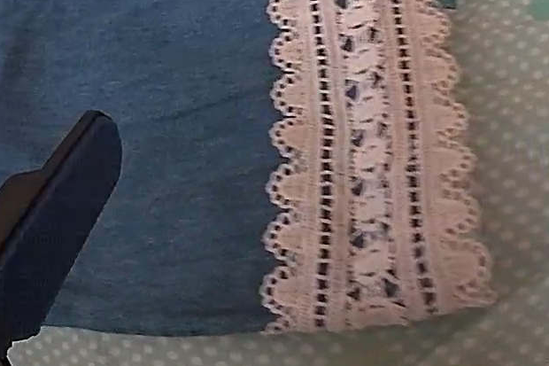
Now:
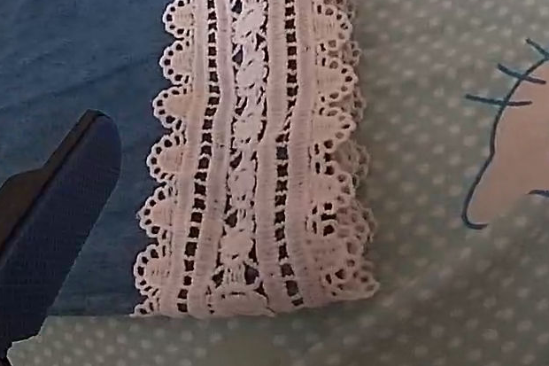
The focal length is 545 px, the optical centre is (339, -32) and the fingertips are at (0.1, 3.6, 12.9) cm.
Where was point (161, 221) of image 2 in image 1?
[289, 244]
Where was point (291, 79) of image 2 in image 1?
[410, 115]
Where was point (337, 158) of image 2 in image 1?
[463, 185]
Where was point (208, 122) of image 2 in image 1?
[326, 152]
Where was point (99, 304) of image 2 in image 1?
[224, 325]
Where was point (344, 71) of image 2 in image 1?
[456, 109]
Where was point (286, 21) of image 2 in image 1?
[401, 62]
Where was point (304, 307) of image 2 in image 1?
[436, 314]
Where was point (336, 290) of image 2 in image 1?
[466, 298]
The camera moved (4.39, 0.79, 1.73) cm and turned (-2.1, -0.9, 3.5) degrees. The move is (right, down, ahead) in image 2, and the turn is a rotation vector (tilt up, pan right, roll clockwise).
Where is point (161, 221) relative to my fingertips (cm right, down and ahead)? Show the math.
In image 1: (289, 244)
Lens distortion: too large to triangulate
Estimated depth: about 14.2 cm
Right of the camera: about -5.3 cm
Down from the camera: about 7.4 cm
Offset = (right, down, depth) - fingertips = (-5.3, 7.4, 14.2) - (0.1, 3.6, 12.9) = (-5.4, 3.8, 1.3) cm
Between the fingers? no
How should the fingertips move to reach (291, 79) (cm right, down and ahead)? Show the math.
In image 1: (410, 115)
Lens distortion: small
With the camera's turn undone = (410, 115) rotated by (2.1, 0.9, -3.5) degrees = (426, 89)
Shift in x = 426 - 291 = 135 px
Pixels from centre = 426 - 339 = 87 px
Depth = (focal length * move right - pixels from centre * move ahead) / shift = (545 * 4.39 - 87 * 1.73) / 135 = (2392.55 - 150.51) / 135 = 2242.04 / 135 = 16.6 cm
Right of the camera = (x - centre x) * depth / focal length = (291 - 339) * 16.6 / 545 = -1.5 cm
Down from the camera = (y - centre y) * depth / focal length = (79 - (-32)) * 16.6 / 545 = 3.4 cm
Offset = (right, down, depth) - fingertips = (-1.5, 3.4, 16.6) - (0.1, 3.6, 12.9) = (-1.6, -0.2, 3.7) cm
Between the fingers? no
